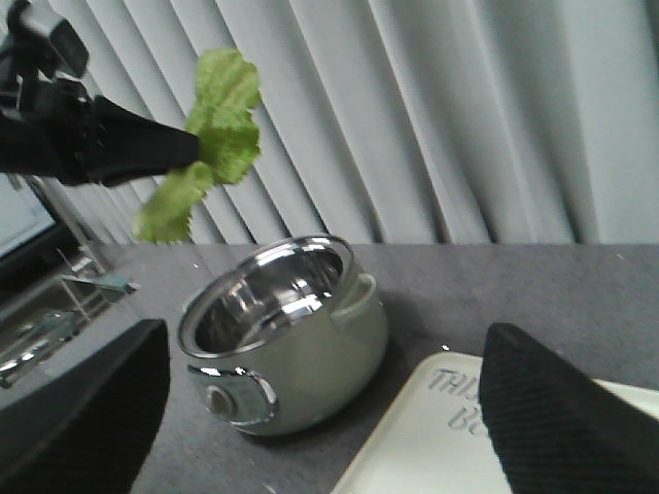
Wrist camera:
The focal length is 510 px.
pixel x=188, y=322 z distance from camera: 25.5 in
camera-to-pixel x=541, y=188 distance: 26.5 in
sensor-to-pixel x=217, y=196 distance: 46.1 in
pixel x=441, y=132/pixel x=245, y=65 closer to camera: Pixel x=245, y=65
